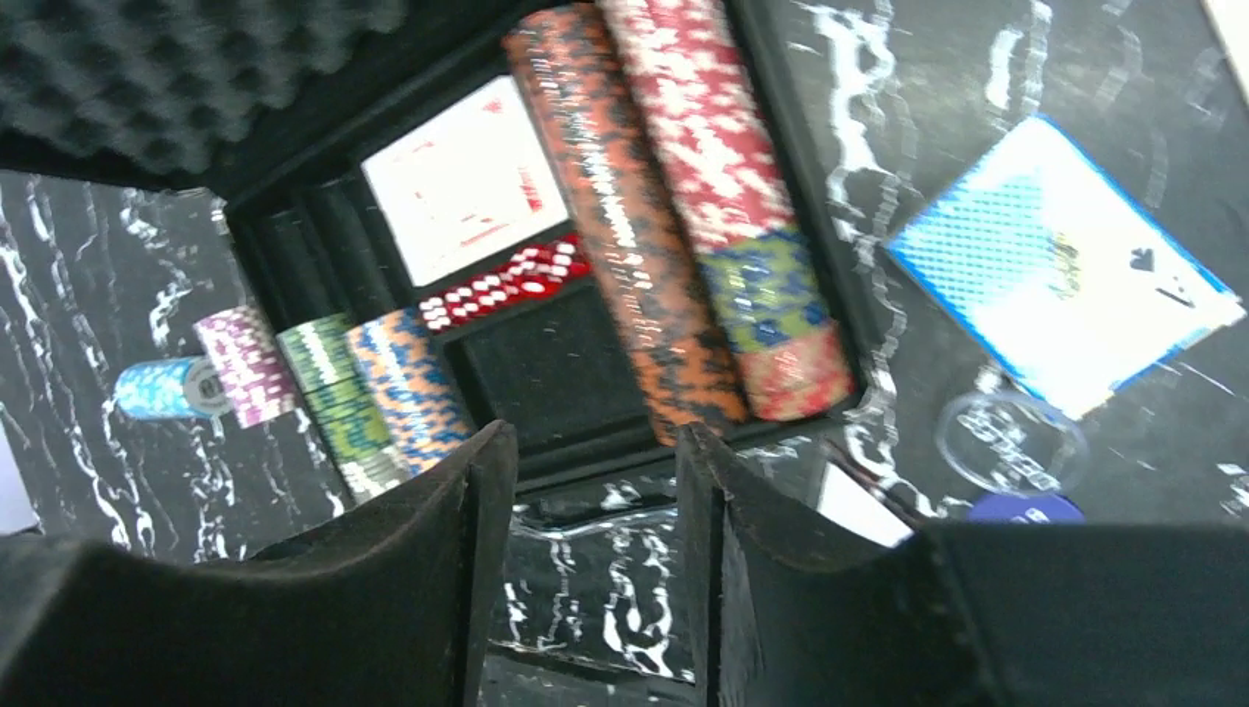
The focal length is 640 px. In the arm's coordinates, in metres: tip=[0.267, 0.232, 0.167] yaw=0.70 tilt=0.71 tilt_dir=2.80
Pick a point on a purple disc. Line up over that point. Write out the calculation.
Purple disc: pixel (1008, 504)
Where the gripper would land: (721, 328)
Error right in the image ≈ 0.116 m
Error up in the image ≈ -0.074 m
Image right, in the arm's axes = (cos(yaw), sin(yaw)) = (cos(0.70), sin(0.70)) = (0.765, 0.644)
Image up, in the arm's axes = (-sin(yaw), cos(yaw)) = (-0.644, 0.765)
Move = error right · image right + error up · image up = 0.116 · (0.765, 0.644) + (-0.074) · (-0.644, 0.765) = (0.136, 0.018) m
Goal = tip + move = (0.267, 0.232) + (0.136, 0.018) = (0.403, 0.250) m
Length of the move = √(0.136² + 0.018²) = 0.137 m
Lined up before moving (within 0.02 m)? 0.137 ≥ 0.02, so no
